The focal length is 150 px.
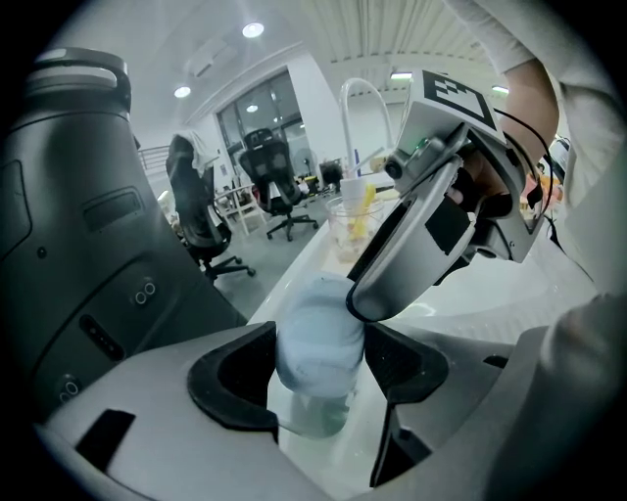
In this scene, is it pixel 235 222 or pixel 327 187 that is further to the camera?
pixel 327 187

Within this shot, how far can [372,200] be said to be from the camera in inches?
6.79

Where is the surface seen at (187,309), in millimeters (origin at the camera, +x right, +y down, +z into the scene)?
(-284, 132, 249)

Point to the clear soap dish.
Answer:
(316, 423)

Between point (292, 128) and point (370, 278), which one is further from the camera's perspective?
point (292, 128)

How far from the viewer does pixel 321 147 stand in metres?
3.831

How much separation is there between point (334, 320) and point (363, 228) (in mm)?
147

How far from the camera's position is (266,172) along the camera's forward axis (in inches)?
50.47

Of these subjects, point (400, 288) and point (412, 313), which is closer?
point (400, 288)

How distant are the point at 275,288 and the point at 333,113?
4948 millimetres

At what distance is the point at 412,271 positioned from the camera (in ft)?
0.201

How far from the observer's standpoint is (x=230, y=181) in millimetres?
4774

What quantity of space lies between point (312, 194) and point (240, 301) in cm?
375.8

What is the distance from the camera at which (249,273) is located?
115.2cm

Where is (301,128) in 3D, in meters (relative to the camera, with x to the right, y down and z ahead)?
(-0.528, -3.726, 3.830)

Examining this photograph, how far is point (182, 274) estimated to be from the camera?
26.5cm

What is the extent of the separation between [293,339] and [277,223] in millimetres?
2309

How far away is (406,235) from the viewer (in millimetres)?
61
